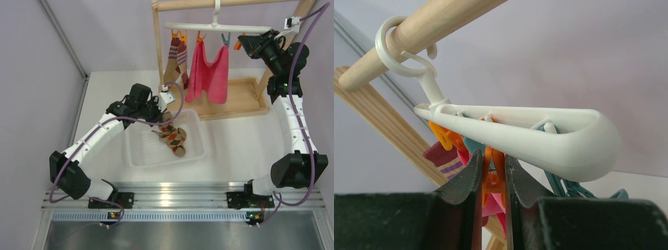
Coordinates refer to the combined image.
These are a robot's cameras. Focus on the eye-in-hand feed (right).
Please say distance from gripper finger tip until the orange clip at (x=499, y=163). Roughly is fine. 0.02m
